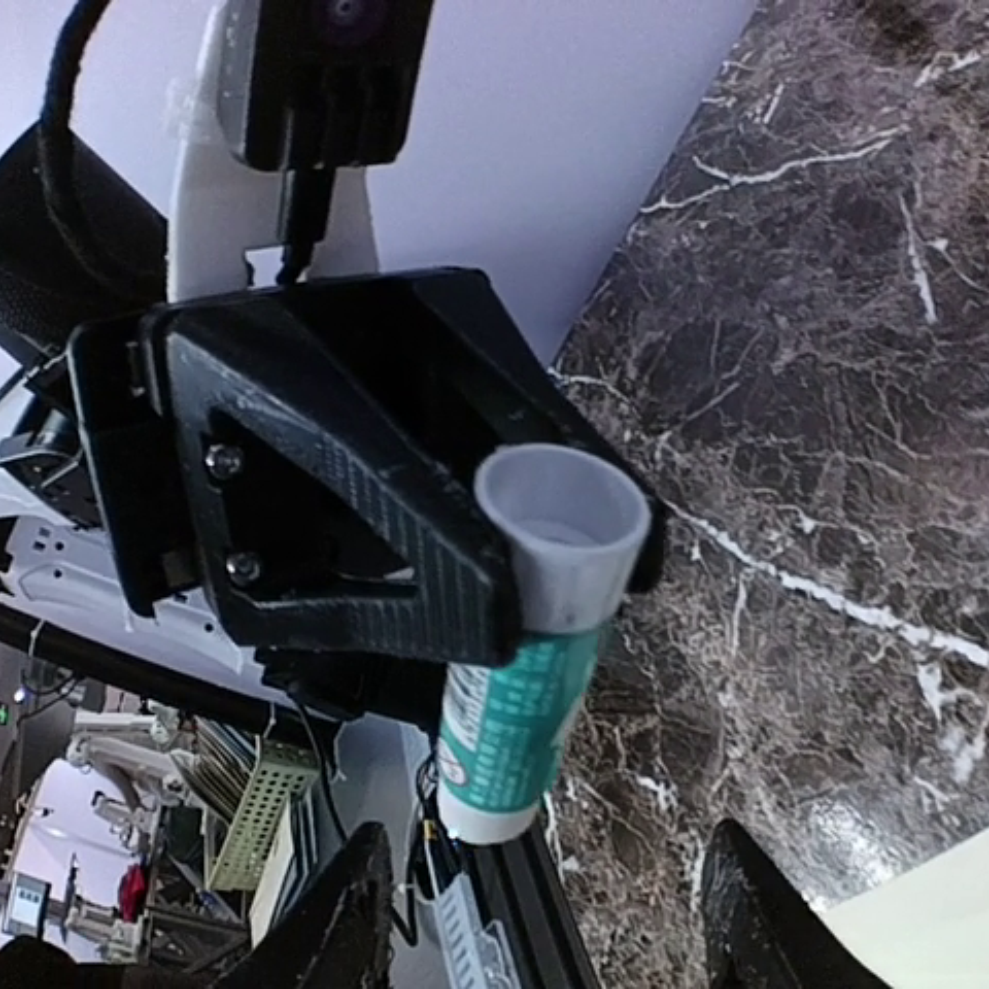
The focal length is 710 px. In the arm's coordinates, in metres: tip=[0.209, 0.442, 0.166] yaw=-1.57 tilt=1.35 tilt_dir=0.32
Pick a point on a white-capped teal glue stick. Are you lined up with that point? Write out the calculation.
White-capped teal glue stick: at (571, 514)
Where the gripper would land if lowered straight down: (983, 876)
Offset right in the image ≈ 0.030 m (as if seen from straight overhead; perspective puts the point's pixel left of the landing spot)
Offset up in the image ≈ 0.036 m
Image right, in the arm's axes = (cos(yaw), sin(yaw)) = (cos(-1.57), sin(-1.57)) = (0.001, -1.000)
Image up, in the arm's axes = (-sin(yaw), cos(yaw)) = (1.000, 0.001)
Move = offset right × image right + offset up × image up = 0.030 × (0.001, -1.000) + 0.036 × (1.000, 0.001) = (0.036, -0.030) m
Goal = tip + move = (0.209, 0.442) + (0.036, -0.030) = (0.245, 0.412) m
Distance to move = √(0.036² + (-0.030)²) = 0.047 m
Lined up (within 0.02 m)? 0.047 ≥ 0.02, so no
